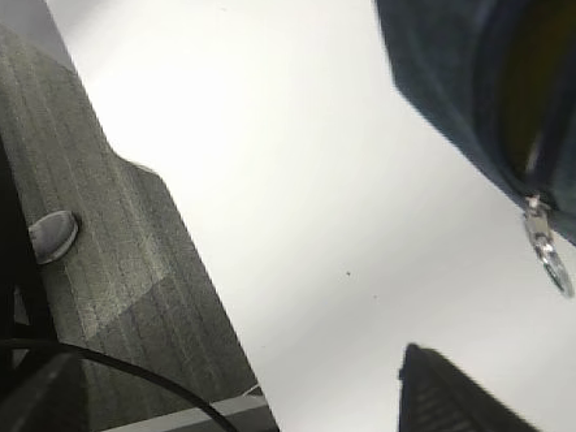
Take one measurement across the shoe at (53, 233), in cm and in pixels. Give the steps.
Actual size ≈ 10.1 cm
Endpoints: (46, 216), (62, 256)
Size in the image = sqrt((62 - 46)^2 + (256 - 216)^2) = 43 px
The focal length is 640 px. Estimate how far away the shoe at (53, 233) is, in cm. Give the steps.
Distance from the camera = focal length * actual size / size in the image = 640 * 10.1 / 43 = 150.3 cm
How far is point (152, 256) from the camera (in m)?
1.288
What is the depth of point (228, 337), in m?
1.138
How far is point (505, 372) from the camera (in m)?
0.269
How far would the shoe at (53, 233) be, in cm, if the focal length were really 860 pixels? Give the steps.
Distance from the camera = focal length * actual size / size in the image = 860 * 10.1 / 43 = 202.0 cm
